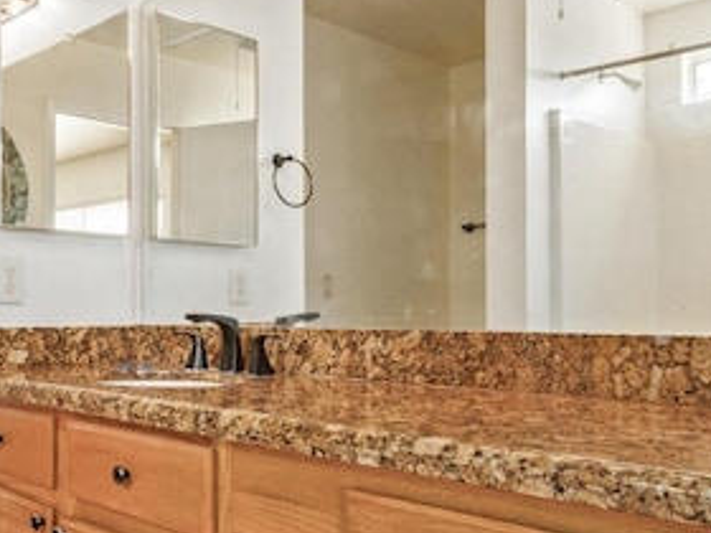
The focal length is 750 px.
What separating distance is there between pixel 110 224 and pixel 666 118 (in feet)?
4.67

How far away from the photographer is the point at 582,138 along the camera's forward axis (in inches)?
54.2

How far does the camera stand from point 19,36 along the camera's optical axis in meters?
1.87

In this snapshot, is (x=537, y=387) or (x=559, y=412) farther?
(x=537, y=387)

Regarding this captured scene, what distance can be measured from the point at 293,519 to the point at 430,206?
0.78 metres

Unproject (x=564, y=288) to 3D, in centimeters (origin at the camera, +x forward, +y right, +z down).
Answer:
(138, 35, 4)

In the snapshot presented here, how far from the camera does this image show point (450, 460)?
854mm

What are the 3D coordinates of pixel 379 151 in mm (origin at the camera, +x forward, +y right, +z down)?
(1693, 40, -251)

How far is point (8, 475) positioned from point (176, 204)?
925 mm

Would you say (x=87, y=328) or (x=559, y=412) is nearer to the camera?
(x=559, y=412)

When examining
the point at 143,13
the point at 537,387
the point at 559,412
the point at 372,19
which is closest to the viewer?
the point at 559,412

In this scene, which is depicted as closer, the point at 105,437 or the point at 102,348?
the point at 105,437

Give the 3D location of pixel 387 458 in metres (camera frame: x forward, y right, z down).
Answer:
(0.90, 0.03, 0.23)

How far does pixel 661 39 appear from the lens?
1278mm

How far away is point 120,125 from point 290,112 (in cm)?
59

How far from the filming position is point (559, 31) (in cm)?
141

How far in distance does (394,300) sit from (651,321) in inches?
19.9

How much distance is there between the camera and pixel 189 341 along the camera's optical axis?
2.10m

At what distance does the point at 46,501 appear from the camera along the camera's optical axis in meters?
1.39

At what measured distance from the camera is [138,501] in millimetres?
1200

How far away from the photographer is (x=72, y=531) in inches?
52.3

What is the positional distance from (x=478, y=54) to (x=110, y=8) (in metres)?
1.17

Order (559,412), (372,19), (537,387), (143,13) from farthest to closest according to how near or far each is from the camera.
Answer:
(143,13) > (372,19) > (537,387) > (559,412)
